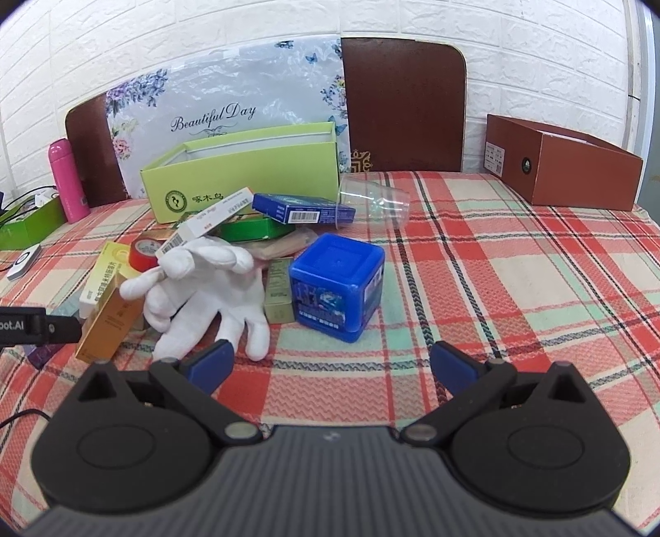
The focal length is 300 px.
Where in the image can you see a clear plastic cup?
[375,203]

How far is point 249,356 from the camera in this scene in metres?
0.20

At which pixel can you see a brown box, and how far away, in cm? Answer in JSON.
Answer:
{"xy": [565, 165], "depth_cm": 33.3}

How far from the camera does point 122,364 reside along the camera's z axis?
7.97 inches

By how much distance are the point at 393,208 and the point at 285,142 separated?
9.32 inches

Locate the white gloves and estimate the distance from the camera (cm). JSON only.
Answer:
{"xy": [206, 289], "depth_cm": 22.4}

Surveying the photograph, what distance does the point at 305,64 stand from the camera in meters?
0.42

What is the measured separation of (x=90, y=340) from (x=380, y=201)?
35.1cm

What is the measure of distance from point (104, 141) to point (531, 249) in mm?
787

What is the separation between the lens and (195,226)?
25.1cm

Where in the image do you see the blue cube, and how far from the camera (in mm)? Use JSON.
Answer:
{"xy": [338, 285], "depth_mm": 194}

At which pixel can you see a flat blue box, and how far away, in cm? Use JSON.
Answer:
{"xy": [303, 209], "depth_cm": 29.6}

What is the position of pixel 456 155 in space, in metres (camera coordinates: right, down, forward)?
(0.228, -0.202, 0.500)

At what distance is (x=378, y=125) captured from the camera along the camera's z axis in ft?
1.58

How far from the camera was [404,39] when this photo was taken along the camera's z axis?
15.55 inches

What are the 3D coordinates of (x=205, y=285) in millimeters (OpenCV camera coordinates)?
(-96, 14, 223)

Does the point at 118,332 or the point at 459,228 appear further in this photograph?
the point at 459,228

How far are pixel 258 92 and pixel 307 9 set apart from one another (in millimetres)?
177

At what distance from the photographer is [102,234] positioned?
41.5 cm

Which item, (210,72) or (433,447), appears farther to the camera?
(210,72)

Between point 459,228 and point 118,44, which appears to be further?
point 118,44

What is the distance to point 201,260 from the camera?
0.20m
